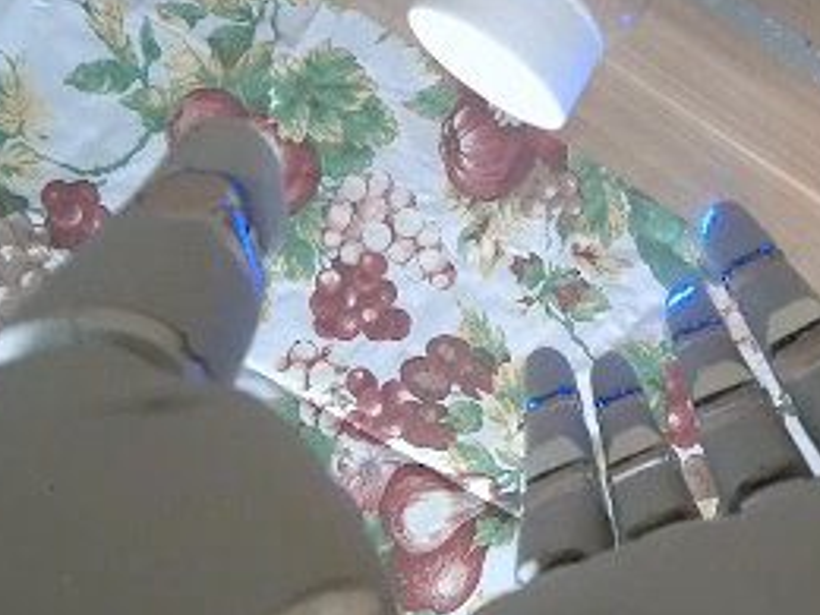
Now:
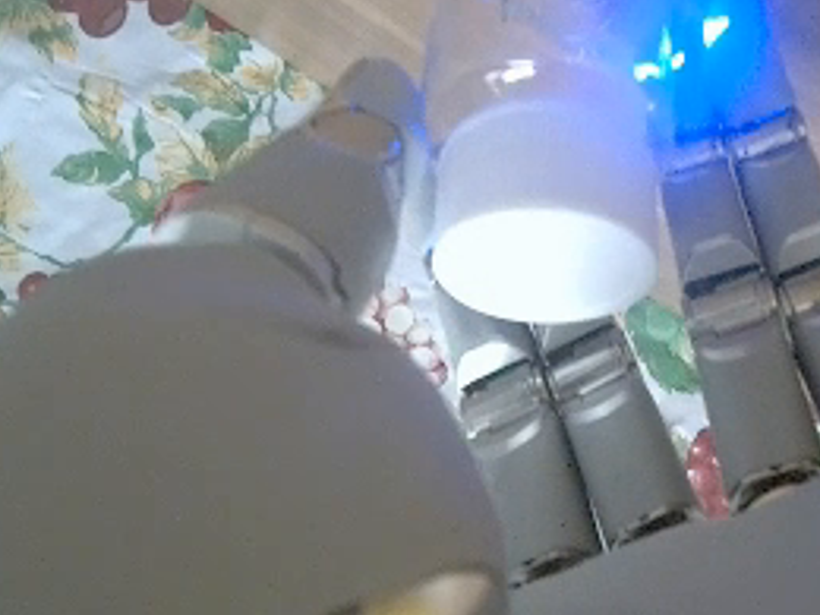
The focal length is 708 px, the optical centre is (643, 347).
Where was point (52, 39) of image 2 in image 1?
out of view
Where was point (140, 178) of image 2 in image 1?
[150, 86]
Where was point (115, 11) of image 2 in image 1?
out of view
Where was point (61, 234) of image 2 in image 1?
[78, 143]
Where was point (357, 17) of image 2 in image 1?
out of view
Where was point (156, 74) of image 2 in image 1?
out of view
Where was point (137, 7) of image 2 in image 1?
out of view
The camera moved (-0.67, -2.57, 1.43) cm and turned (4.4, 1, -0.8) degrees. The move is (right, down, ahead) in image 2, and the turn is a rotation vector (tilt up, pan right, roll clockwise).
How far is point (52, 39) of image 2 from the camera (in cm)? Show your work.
In image 1: out of view, so can't triangulate
Estimated depth ≈ 44.0 cm
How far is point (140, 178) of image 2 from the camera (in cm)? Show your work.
In image 1: (150, 86)
Lens distortion: small, but non-square pixels can throw off triangulation
Estimated depth ≈ 44.3 cm
